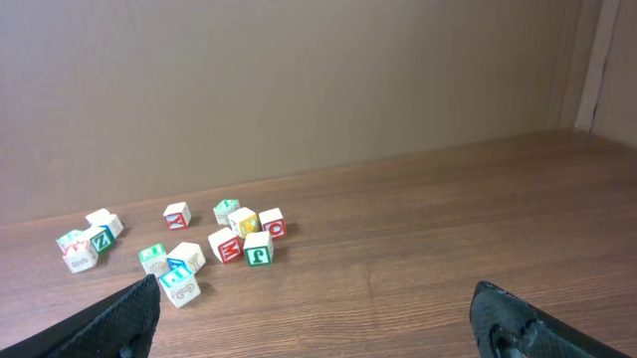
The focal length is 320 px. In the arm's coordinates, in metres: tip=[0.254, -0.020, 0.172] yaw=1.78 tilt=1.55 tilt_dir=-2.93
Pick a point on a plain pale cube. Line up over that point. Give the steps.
Plain pale cube: at (177, 281)
Going straight down, the gripper lands: below the picture
Offset right in the picture: about -0.180 m
Offset up in the picture: about 0.200 m
Picture right, in the arm's axes = (cos(yaw), sin(yaw)) = (cos(1.78), sin(1.78)) = (-0.208, 0.978)
Picture up, in the arm's axes = (-sin(yaw), cos(yaw)) = (-0.978, -0.208)
Move = offset right * picture right + offset up * picture up = -0.180 * (-0.208, 0.978) + 0.200 * (-0.978, -0.208) = (-0.158, -0.218) m
Goal = tip + move = (0.254, -0.020) + (-0.158, -0.218) = (0.096, -0.238) m
Distance to move = sqrt((-0.158)^2 + (-0.218)^2) = 0.269 m
Lined up to begin with (within 0.02 m)? 0.269 >= 0.02, so no
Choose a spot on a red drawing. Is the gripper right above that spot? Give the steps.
Red drawing: at (231, 250)
Going straight down, the gripper lands: below the picture
Offset right in the picture: about -0.138 m
Offset up in the picture: about 0.265 m
Picture right, in the arm's axes = (cos(yaw), sin(yaw)) = (cos(1.78), sin(1.78)) = (-0.208, 0.978)
Picture up, in the arm's axes = (-sin(yaw), cos(yaw)) = (-0.978, -0.208)
Move = offset right * picture right + offset up * picture up = -0.138 * (-0.208, 0.978) + 0.265 * (-0.978, -0.208) = (-0.230, -0.190) m
Goal = tip + move = (0.254, -0.020) + (-0.230, -0.190) = (0.024, -0.210) m
Distance to move = sqrt((-0.230)^2 + (-0.190)^2) = 0.298 m
Lined up (within 0.02 m)? 0.298 >= 0.02, so no
